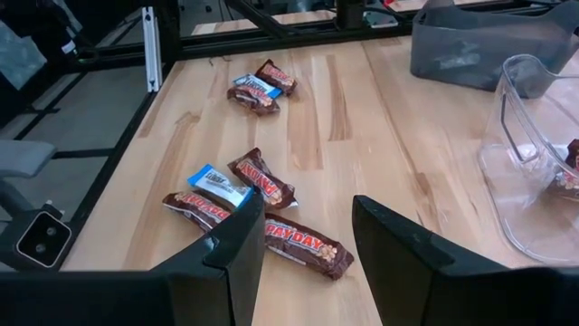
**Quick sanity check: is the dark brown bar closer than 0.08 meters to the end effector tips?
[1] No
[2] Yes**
1

